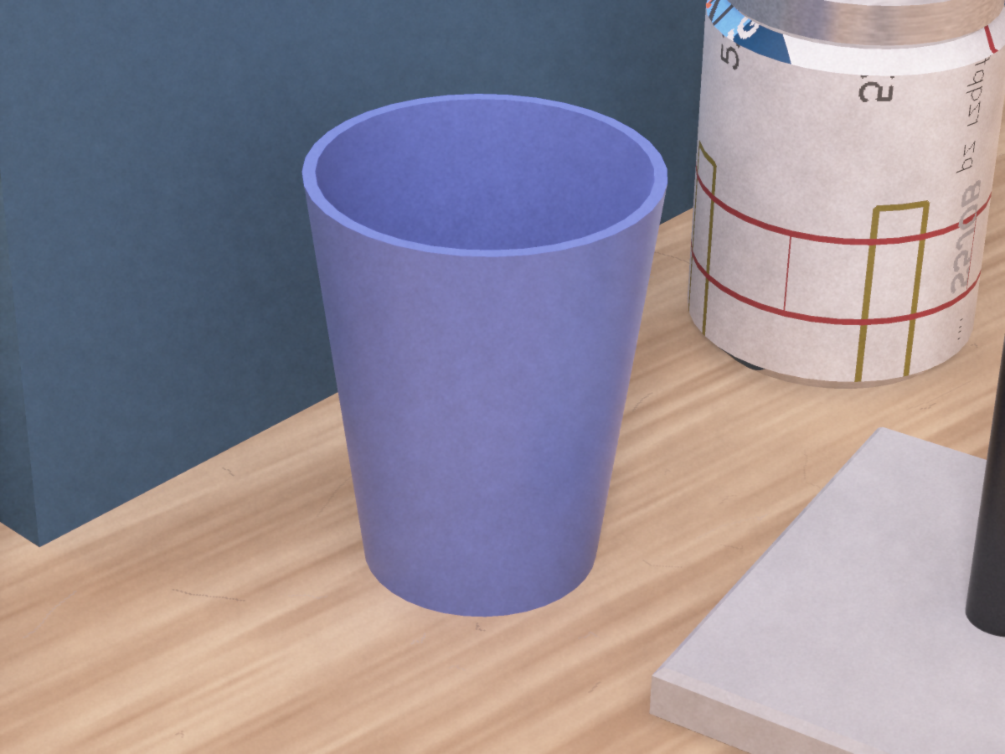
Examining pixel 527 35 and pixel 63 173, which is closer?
pixel 63 173

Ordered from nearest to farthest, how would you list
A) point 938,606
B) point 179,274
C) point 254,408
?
point 938,606
point 179,274
point 254,408

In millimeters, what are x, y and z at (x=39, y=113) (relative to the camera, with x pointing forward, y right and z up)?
(552, -107, 61)

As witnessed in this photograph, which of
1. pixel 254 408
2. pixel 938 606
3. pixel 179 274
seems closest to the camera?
pixel 938 606

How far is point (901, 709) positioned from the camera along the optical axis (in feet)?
1.742

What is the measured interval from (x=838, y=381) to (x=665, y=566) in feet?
0.319

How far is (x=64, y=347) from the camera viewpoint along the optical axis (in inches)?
23.04

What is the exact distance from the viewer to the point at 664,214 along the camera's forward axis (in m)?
0.760

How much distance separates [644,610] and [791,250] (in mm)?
121

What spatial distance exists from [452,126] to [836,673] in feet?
0.535

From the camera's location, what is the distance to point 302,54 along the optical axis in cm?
61.0

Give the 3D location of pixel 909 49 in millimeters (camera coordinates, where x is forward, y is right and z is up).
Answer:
(623, 106, 85)

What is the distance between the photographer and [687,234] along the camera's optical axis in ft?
2.479

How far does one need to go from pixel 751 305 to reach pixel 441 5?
0.393 ft

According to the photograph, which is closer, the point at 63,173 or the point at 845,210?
the point at 63,173

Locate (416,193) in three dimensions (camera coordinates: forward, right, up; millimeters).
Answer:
(592, -21, 45)

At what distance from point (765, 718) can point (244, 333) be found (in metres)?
0.185

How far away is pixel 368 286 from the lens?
533 millimetres

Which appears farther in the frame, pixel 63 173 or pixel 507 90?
pixel 507 90

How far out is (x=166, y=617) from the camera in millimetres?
580

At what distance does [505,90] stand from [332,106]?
69 mm

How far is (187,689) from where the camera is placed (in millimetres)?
557

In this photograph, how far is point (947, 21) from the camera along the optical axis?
620mm
